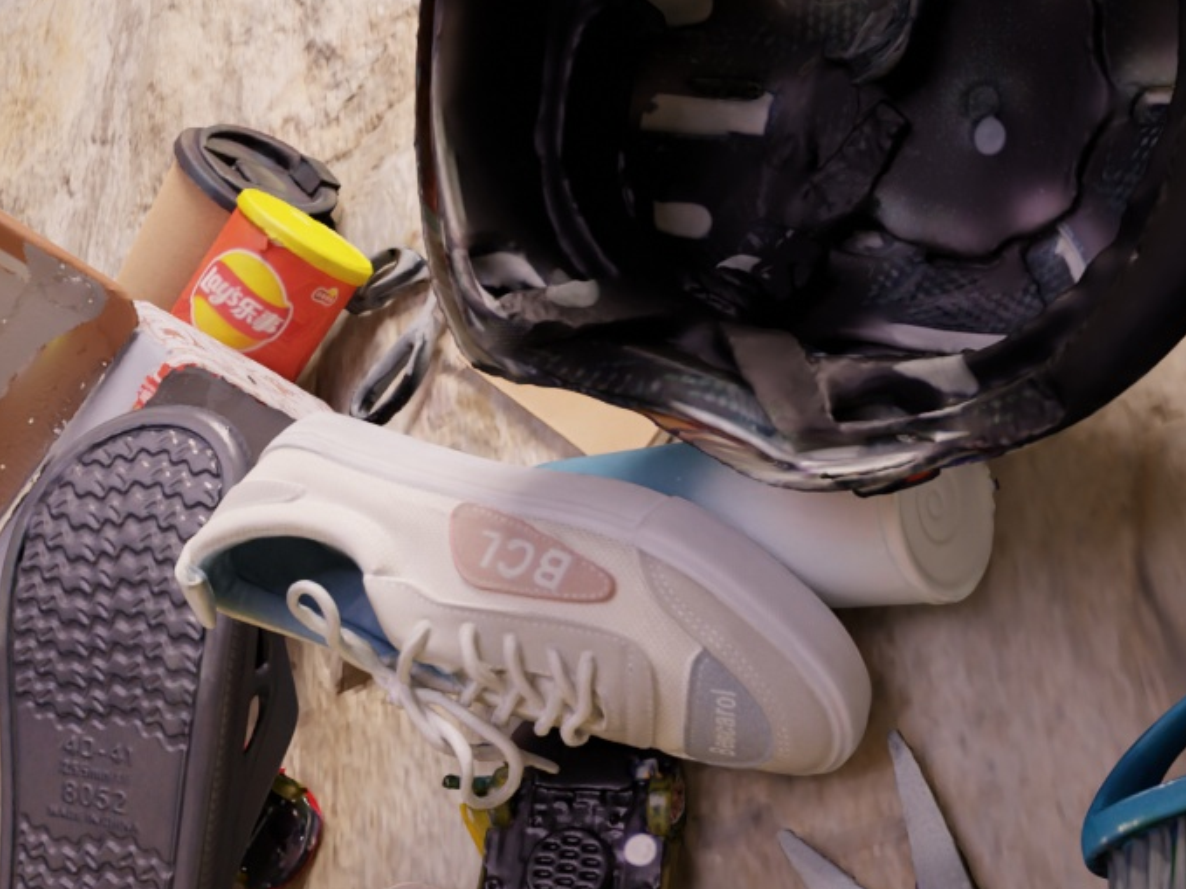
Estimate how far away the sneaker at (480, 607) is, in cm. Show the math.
Opposite edges: (178, 554), (868, 720)
True span across the view ≈ 23.3 cm
Span in pixels = sqrt((868 - 178)^2 + (720 - 554)^2) = 710 px
Focal length ≈ 1600 px
Depth = focal length * true span / span in pixels = 1600 * 23.3 / 710 = 52.5 cm
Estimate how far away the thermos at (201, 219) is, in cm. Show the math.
Opposite edges: (243, 126), (166, 308)
True span across the view ≈ 10.6 cm
Span in pixels = sqrt((243 - 166)^2 + (308 - 126)^2) = 198 px
Depth = focal length * true span / span in pixels = 1600 * 10.6 / 198 = 85.7 cm
